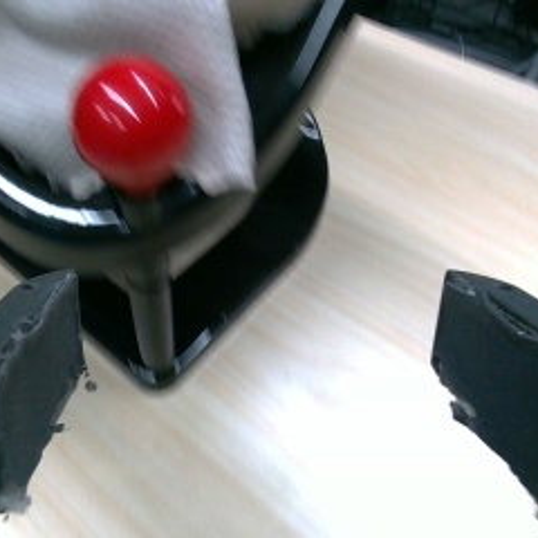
Before I do anything, I need to know how wide the red ball knob at pixel (133, 108) is. (Unit: millimeters)
28 millimeters

From the camera, how far is the red ball knob at pixel (133, 108)? (Unit: millimeters)
110 millimeters

